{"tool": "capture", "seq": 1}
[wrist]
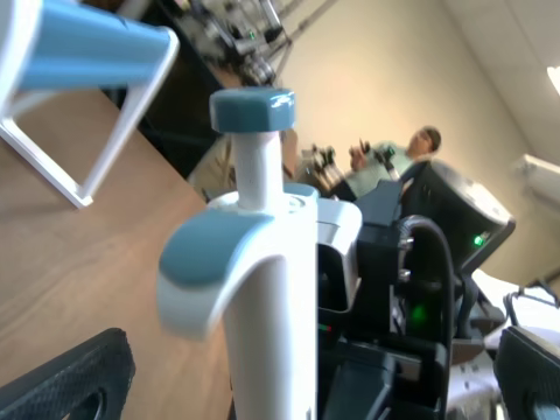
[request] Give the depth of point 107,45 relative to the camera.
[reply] 368 mm, roughly.
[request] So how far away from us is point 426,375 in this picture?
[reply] That's 170 mm.
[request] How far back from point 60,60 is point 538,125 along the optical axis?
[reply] 3595 mm, approximately.
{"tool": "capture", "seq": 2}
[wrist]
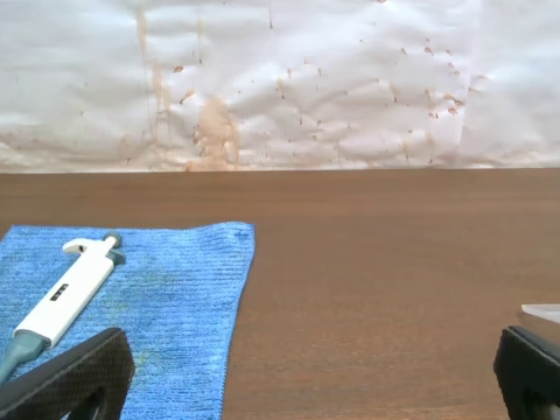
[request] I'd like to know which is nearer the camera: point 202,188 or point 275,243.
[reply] I'd say point 275,243.
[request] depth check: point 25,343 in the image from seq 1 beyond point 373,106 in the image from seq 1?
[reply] nope
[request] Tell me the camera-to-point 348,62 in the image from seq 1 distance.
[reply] Approximately 4152 mm.
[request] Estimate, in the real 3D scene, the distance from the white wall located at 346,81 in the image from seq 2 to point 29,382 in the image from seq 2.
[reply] I'd say 548 mm.
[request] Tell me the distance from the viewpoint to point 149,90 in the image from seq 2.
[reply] Close to 568 mm.
